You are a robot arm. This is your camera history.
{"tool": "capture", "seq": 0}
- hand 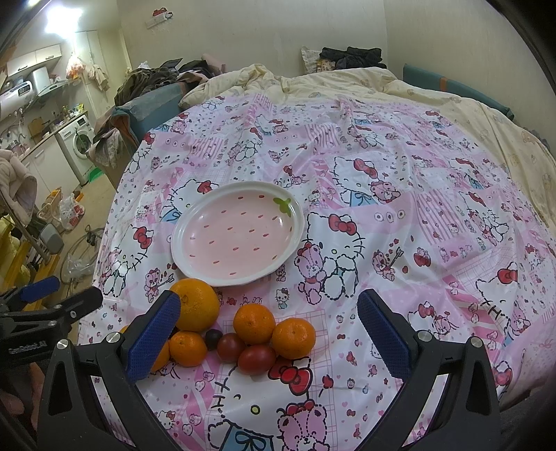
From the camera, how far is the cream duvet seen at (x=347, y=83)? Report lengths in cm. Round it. about 97 centimetres
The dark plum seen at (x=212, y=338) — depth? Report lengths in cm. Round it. about 21 centimetres
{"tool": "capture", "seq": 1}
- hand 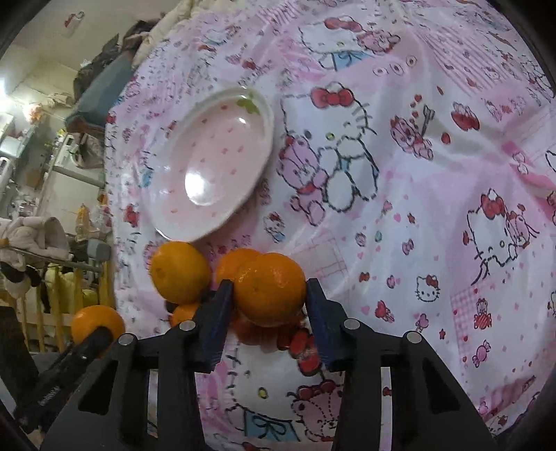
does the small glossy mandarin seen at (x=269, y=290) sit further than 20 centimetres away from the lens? no
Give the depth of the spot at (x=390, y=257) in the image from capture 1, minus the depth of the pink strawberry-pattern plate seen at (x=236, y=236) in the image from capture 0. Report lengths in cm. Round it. -21 centimetres
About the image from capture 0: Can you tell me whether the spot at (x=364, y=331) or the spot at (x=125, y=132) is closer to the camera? the spot at (x=364, y=331)
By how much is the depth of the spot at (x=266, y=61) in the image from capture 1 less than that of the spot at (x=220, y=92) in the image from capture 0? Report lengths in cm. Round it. 56 centimetres
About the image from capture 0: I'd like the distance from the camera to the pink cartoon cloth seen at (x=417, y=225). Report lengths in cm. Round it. about 27 centimetres
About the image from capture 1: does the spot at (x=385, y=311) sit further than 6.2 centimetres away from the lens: yes
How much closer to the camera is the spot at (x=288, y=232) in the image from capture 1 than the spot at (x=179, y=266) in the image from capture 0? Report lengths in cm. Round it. 9 centimetres
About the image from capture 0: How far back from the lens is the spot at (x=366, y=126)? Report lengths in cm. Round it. about 50 centimetres
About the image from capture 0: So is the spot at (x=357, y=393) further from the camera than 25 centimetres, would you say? no
